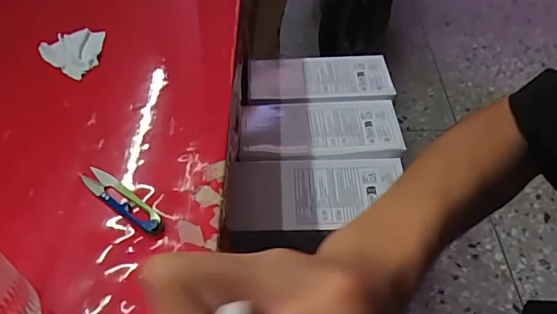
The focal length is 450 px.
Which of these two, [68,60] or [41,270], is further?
[68,60]

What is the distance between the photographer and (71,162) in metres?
0.41

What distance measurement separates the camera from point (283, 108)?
73.0 centimetres

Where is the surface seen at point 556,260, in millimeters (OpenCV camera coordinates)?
(662, 247, 1061)

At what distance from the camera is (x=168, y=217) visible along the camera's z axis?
0.38 metres

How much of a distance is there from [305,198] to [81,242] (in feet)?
1.06

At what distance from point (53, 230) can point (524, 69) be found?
4.854ft

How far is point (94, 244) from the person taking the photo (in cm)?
36.2

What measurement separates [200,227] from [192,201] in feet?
0.08

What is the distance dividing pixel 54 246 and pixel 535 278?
1061mm

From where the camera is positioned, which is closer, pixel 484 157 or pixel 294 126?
pixel 484 157

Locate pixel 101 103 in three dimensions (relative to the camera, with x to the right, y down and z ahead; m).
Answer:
(-0.182, -0.054, 0.457)

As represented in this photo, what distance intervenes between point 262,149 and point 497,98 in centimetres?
102.8

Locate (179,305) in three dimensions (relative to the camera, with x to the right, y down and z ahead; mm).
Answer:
(-32, 48, 145)

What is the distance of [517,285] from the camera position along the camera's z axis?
104.0 cm

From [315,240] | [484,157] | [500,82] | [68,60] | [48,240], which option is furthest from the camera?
[500,82]

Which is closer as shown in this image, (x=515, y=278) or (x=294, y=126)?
(x=294, y=126)

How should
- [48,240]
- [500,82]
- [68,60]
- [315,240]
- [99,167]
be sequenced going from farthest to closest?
[500,82] > [315,240] > [68,60] > [99,167] > [48,240]

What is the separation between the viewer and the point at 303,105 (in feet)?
2.39

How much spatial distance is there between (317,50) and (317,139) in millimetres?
999

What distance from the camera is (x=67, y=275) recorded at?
0.35 metres

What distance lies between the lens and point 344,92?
2.418 ft

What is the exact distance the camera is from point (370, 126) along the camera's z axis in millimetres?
699
